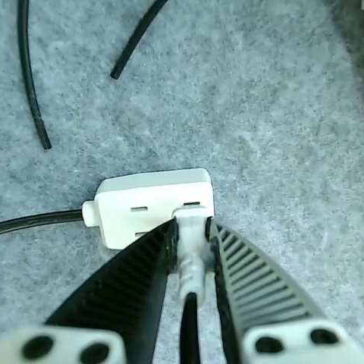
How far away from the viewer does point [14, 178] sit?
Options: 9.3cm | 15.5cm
15.5cm
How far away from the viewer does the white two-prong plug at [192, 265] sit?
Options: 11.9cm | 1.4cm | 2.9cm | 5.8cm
11.9cm
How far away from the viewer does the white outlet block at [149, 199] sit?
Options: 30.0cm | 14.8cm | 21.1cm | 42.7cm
14.8cm
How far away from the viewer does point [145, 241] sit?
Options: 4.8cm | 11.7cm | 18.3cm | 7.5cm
11.7cm
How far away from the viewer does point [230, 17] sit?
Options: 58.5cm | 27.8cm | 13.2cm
13.2cm
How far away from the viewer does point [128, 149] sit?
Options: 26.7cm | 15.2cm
15.2cm
